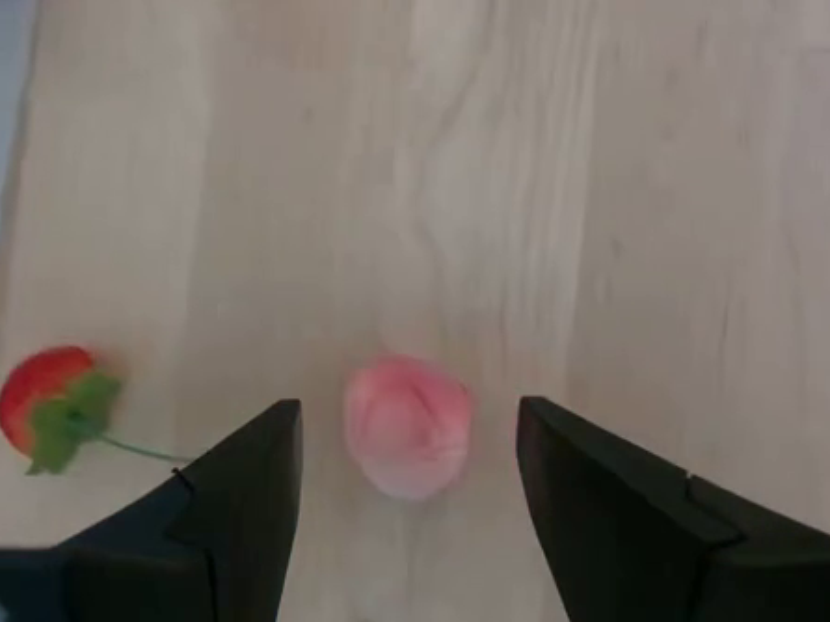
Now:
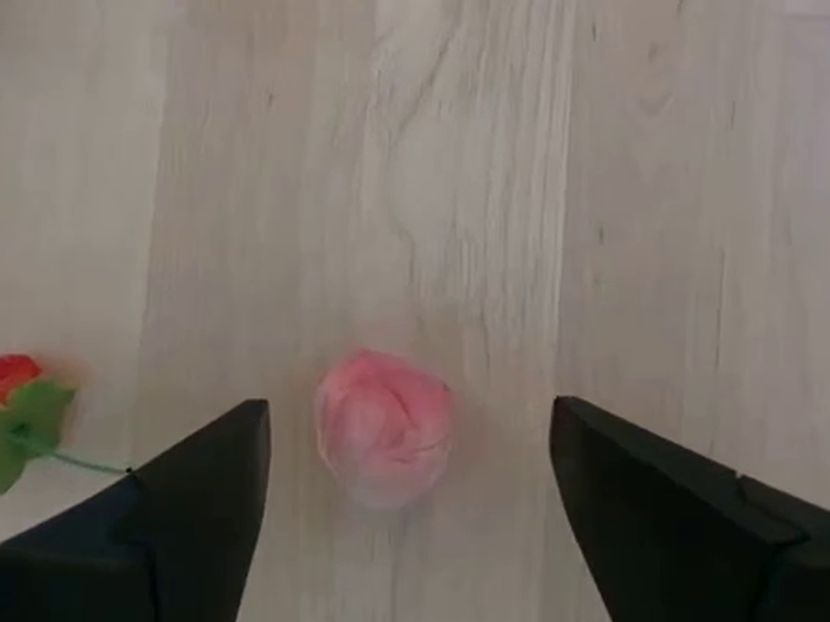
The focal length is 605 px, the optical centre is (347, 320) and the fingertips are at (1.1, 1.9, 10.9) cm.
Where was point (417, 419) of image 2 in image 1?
[439, 419]
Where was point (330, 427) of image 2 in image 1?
[359, 425]
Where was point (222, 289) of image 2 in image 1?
[259, 289]
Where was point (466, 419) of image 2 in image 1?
[483, 419]
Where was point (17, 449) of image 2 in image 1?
[72, 433]
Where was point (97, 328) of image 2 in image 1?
[144, 323]
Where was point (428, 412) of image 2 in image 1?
[449, 413]
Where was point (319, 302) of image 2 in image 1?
[350, 304]
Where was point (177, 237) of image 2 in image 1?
[219, 240]
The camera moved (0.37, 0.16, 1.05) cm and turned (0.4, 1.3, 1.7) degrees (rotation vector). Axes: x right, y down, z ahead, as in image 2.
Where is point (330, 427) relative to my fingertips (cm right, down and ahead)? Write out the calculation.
In image 1: (359, 425)
Lens distortion: small
Corrected for the turn = (359, 425) rotated by (-0.4, -1.3, -1.7) degrees = (348, 429)
Parallax in x = 348 - 330 = 18 px
Pixels from centre = 348 - 347 = 1 px
Depth = (focal length · move right - pixels from centre · move ahead) / parallax = (605 · 0.37 - 1 · 1.05) / 18 = (223.85 - 1.05) / 18 = 222.8 / 18 = 12.4 cm
Right of the camera = (x - centre x) · depth / focal length = (330 - 347) · 12.4 / 605 = -0.3 cm
Down from the camera = (y - centre y) · depth / focal length = (427 - 320) · 12.4 / 605 = 2.2 cm
Offset = (right, down, depth) - fingertips = (-0.3, 2.2, 12.4) - (1.1, 1.9, 10.9) = (-1.4, 0.3, 1.5) cm
Is that point where the fingertips would close? maybe
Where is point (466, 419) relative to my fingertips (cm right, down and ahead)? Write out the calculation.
In image 1: (483, 419)
Lens distortion: small
Corrected for the turn = (483, 419) rotated by (-0.4, -1.3, -1.7) degrees = (472, 419)
Parallax in x = 472 - 466 = 6 px, too small to triangulate
Depth by eye ≈ 13.6 cm
Right of the camera = (x - centre x) · depth / focal length = (466 - 347) · 13.6 / 605 = 2.7 cm
Down from the camera = (y - centre y) · depth / focal length = (419 - 320) · 13.6 / 605 = 2.2 cm
Offset = (right, down, depth) - fingertips = (2.7, 2.2, 13.6) - (1.1, 1.9, 10.9) = (1.6, 0.3, 2.7) cm
Is that point where the fingertips would close? no
